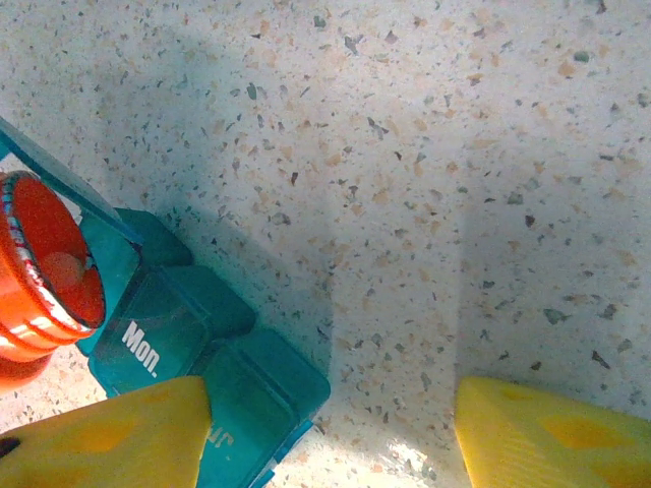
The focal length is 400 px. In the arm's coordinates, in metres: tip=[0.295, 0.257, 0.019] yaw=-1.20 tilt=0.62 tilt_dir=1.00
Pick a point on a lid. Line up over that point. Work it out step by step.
Lid: at (53, 172)
Going straight down, the gripper lands at: (350, 381)
Error right in the picture ≈ -0.060 m
Error up in the picture ≈ 0.053 m
Picture right, in the arm's axes = (cos(yaw), sin(yaw)) = (cos(-1.20), sin(-1.20)) = (0.362, -0.932)
Picture up, in the arm's axes = (-sin(yaw), cos(yaw)) = (0.932, 0.362)
Move = error right · picture right + error up · picture up = -0.060 · (0.362, -0.932) + 0.053 · (0.932, 0.362) = (0.028, 0.075) m
New position = tip + move = (0.295, 0.257) + (0.028, 0.075) = (0.323, 0.332) m
Length of the move = √(0.028² + 0.075²) = 0.080 m
Lined up before the move (within 0.02 m)? 0.080 ≥ 0.02, so no
